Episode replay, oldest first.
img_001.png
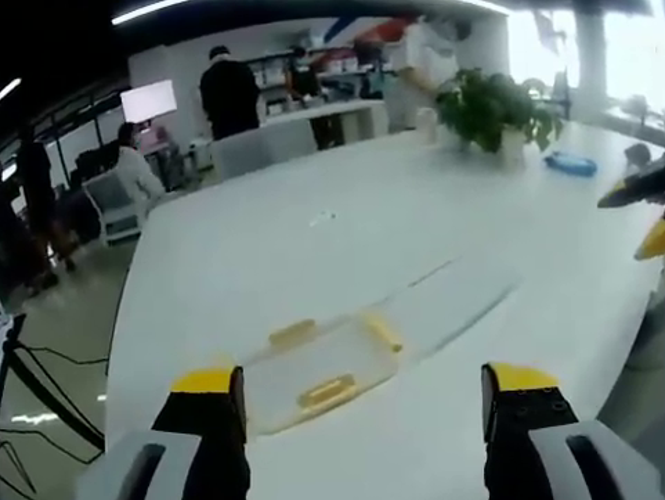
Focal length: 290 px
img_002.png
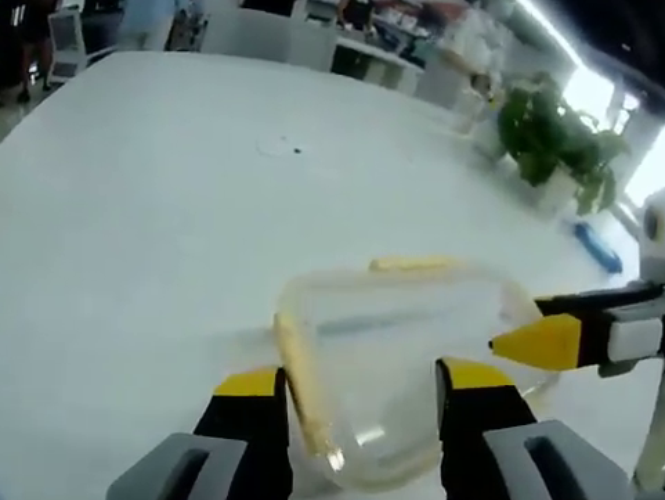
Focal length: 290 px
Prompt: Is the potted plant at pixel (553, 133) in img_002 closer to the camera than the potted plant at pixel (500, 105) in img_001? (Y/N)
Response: Y

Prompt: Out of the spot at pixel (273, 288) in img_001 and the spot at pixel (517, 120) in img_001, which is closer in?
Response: the spot at pixel (273, 288) in img_001

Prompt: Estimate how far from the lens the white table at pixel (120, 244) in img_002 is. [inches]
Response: about 7.6 inches

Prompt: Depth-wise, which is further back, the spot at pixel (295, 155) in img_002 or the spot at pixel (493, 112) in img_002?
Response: the spot at pixel (493, 112) in img_002

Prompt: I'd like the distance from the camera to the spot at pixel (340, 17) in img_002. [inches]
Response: about 122.3 inches

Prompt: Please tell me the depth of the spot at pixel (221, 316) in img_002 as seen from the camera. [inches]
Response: about 7.4 inches

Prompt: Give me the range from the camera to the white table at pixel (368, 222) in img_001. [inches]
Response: about 23.1 inches

